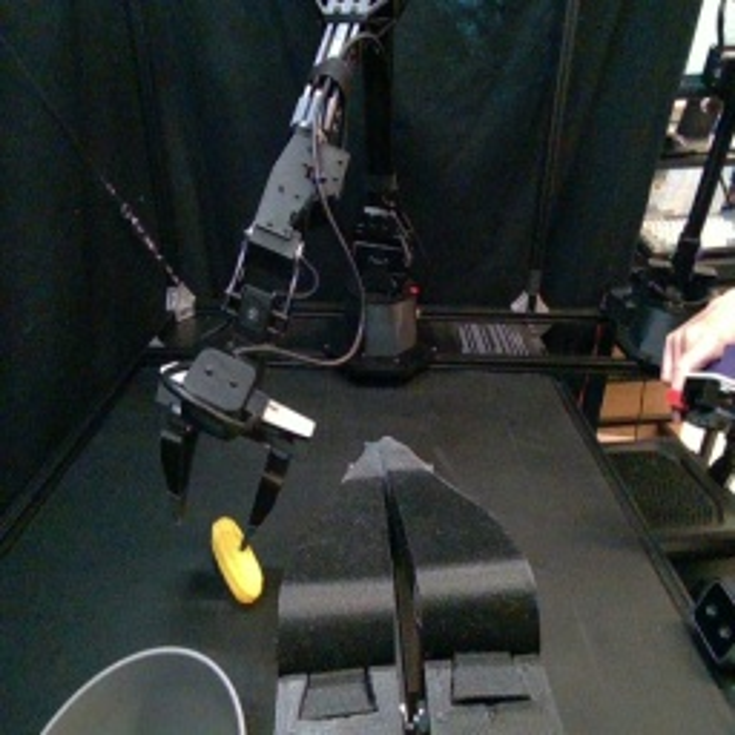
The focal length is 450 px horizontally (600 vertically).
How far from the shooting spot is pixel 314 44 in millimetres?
926

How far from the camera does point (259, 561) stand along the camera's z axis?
1.813 ft

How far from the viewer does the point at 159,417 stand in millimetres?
794

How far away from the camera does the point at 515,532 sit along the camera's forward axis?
580mm

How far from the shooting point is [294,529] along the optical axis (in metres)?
0.591

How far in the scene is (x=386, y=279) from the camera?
83.8cm
